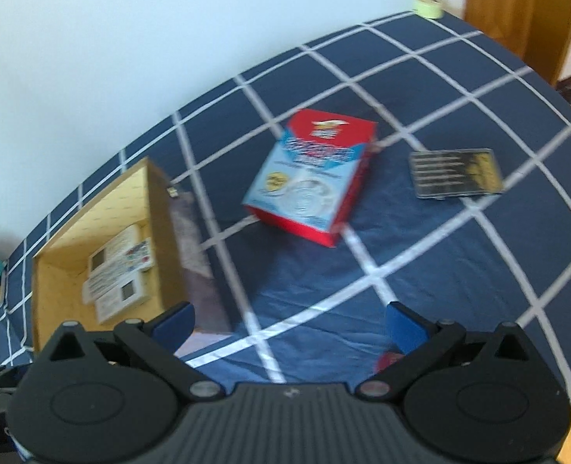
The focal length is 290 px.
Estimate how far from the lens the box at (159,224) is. 0.311m, roughly.
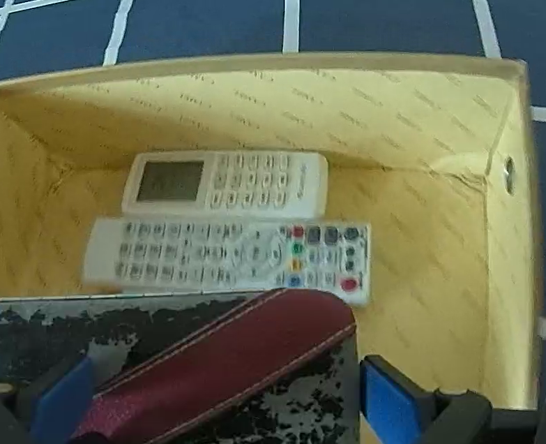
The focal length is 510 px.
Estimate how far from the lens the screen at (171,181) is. 0.327m, roughly.
